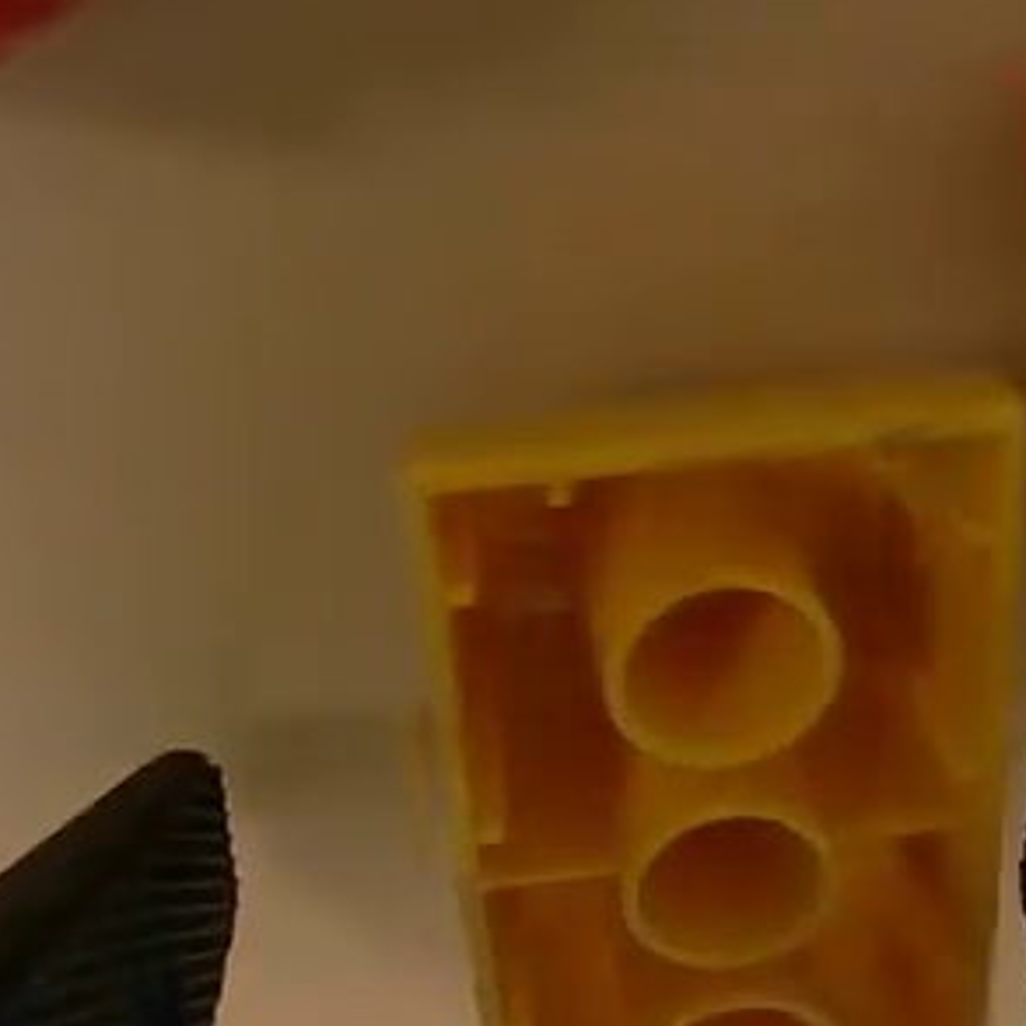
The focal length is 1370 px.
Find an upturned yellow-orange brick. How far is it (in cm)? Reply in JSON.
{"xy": [730, 901], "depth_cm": 8.4}
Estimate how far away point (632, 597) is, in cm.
7.6
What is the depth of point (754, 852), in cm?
8.5
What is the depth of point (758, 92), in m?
0.09
